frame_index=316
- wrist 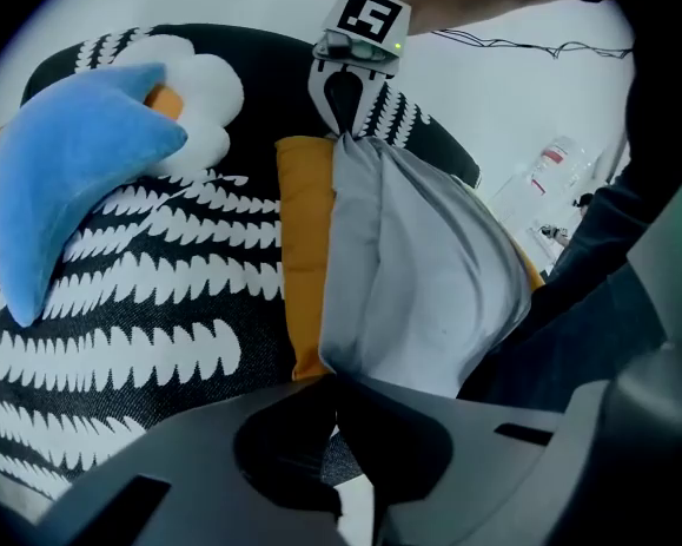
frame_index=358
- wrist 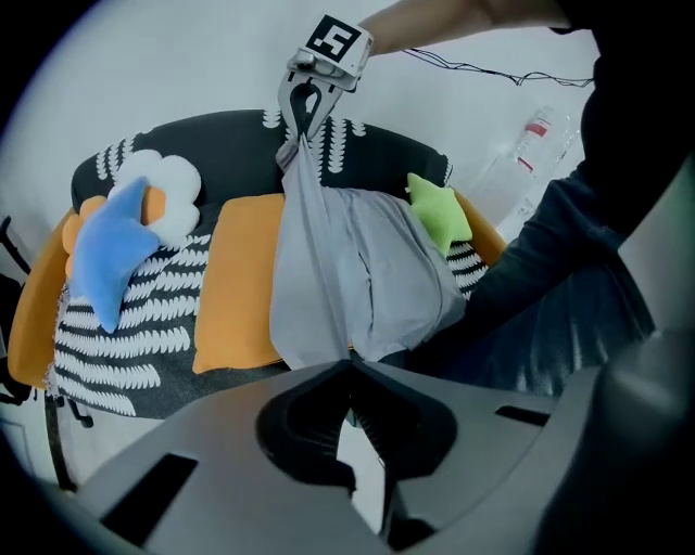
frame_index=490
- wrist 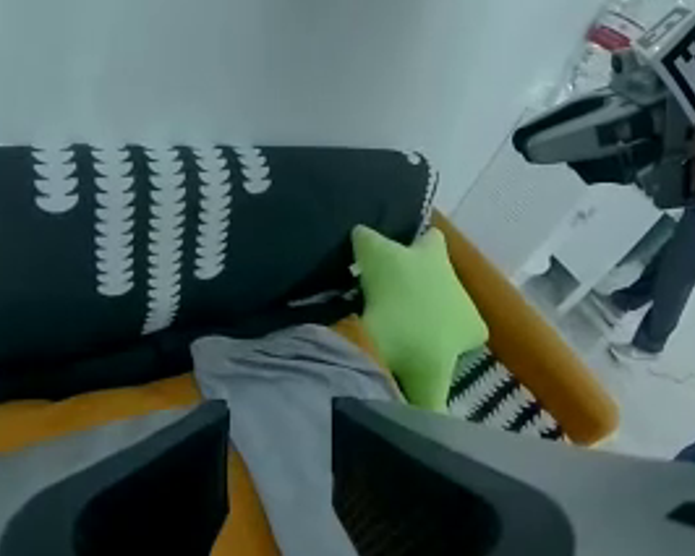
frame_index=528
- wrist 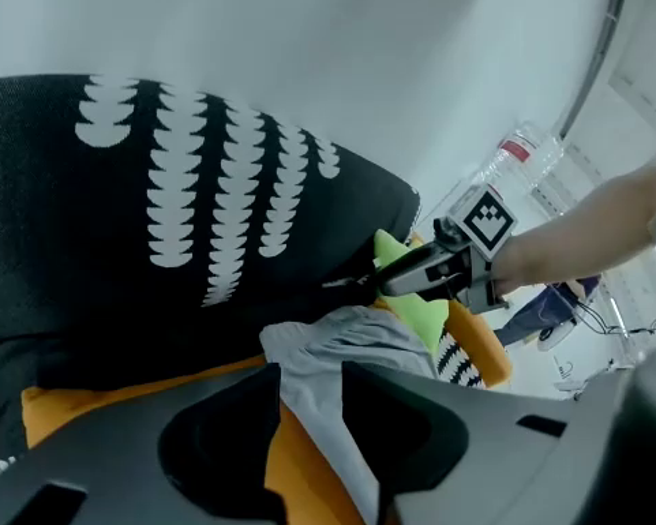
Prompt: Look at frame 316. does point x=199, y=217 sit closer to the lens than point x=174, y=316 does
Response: Nope

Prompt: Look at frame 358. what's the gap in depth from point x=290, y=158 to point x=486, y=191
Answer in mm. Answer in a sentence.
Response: The front-to-back separation from point x=290, y=158 back to point x=486, y=191 is 369 millimetres.

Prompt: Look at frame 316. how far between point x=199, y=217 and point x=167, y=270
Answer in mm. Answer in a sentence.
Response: As the crow flies, point x=199, y=217 to point x=167, y=270 is 75 millimetres.

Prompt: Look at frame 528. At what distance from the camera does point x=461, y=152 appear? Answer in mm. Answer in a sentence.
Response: From where the picture was taken, point x=461, y=152 is about 613 millimetres away.

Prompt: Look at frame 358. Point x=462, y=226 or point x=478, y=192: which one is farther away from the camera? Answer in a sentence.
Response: From the camera's viewpoint, the farther of point x=462, y=226 and point x=478, y=192 is point x=478, y=192.

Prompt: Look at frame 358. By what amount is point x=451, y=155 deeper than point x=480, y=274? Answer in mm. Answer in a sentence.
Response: The depth of point x=451, y=155 exceeds that of point x=480, y=274 by 85 millimetres.

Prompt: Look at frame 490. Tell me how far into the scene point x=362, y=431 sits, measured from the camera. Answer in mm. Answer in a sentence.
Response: The camera sees point x=362, y=431 at a depth of 106 millimetres.

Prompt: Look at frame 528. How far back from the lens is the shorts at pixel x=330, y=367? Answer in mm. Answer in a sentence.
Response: From where the picture was taken, the shorts at pixel x=330, y=367 is about 180 millimetres away.

